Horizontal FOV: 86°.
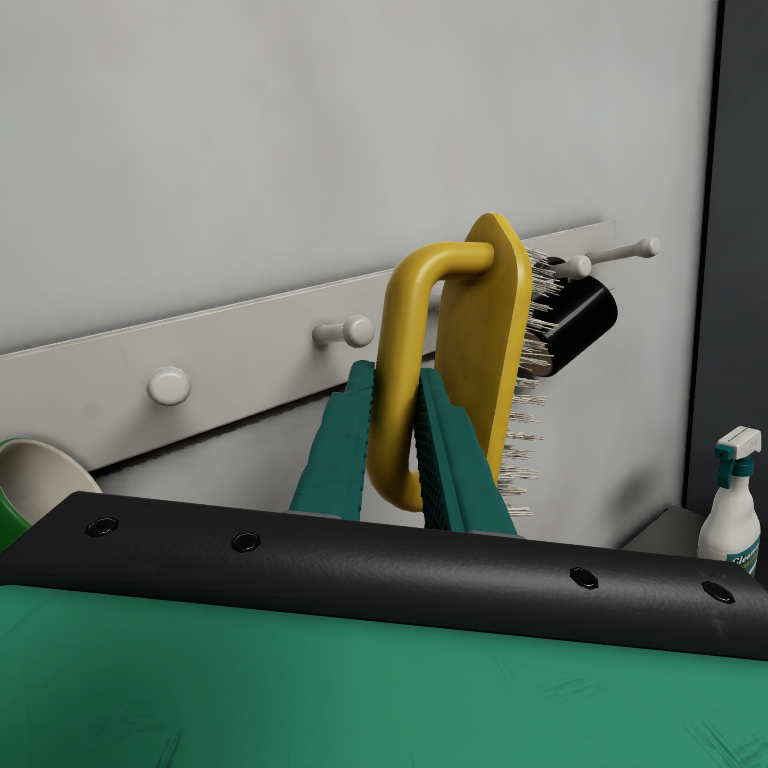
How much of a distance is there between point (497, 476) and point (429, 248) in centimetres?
11.3

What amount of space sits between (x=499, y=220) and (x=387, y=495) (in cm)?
14.6

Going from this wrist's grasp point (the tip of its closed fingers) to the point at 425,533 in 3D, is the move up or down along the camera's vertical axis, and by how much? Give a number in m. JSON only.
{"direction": "down", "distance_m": 0.027}

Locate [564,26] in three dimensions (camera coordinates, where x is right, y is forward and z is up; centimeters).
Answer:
(20.1, 45.3, 39.7)

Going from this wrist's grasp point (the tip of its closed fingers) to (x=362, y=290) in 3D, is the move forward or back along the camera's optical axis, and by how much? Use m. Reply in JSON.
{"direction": "forward", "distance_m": 0.157}

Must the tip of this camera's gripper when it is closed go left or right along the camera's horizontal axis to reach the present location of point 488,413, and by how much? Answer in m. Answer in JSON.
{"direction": "right", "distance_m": 0.045}

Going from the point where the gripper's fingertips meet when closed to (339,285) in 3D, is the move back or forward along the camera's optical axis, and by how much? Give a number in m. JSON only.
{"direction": "forward", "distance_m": 0.145}

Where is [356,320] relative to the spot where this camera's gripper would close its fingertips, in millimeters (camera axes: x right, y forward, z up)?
(-24, 72, 45)

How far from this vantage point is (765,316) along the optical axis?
2.141ft

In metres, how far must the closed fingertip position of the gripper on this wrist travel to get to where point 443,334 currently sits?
0.047

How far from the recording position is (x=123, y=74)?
0.268m

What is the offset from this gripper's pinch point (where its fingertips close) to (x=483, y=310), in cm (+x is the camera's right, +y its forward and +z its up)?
(4.5, -0.4, 3.8)

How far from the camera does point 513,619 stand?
0.061 meters

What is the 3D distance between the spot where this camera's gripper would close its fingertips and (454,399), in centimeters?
3.4

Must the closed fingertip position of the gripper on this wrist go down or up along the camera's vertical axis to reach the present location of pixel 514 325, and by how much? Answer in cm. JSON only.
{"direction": "up", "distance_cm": 2.8}

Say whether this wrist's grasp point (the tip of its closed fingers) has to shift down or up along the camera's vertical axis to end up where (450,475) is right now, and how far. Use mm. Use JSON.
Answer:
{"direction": "down", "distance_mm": 25}

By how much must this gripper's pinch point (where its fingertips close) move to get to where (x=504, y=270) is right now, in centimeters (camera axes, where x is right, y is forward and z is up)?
(5.2, -1.5, 5.5)

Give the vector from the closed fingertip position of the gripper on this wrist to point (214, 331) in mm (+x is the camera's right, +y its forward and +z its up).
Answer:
(-134, 100, 41)

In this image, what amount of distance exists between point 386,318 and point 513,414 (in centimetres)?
8.0

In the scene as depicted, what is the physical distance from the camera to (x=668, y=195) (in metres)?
0.621
